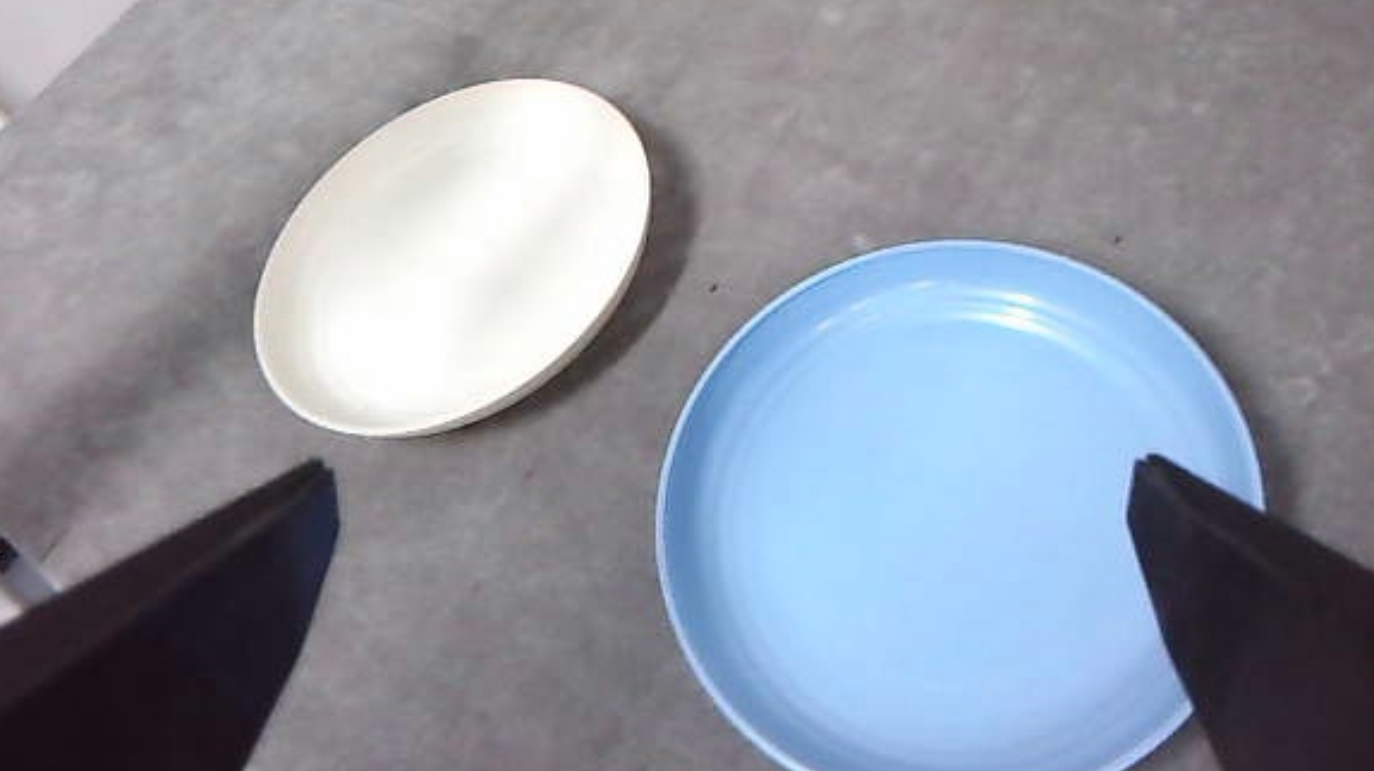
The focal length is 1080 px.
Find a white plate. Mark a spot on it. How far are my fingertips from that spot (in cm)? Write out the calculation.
Where the fingertips would meet: at (741, 493), depth ≈ 12.3 cm
White plate: at (460, 255), depth ≈ 52.4 cm
Ahead = object depth - fingertip depth = 52.4 - 12.3 = 40.1 cm
Right of the fingertips ≈ -13.3 cm
Down from the fingertips ≈ -1.9 cm
Total distance = √(ahead² + right² + down²) = √(40.1² + (-13.3)² + (-1.9)²) = 42.3 cm
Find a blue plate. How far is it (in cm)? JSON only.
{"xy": [908, 602], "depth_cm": 36.3}
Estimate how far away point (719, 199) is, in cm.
49.9
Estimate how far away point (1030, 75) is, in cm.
48.6
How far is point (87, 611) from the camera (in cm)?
8.8
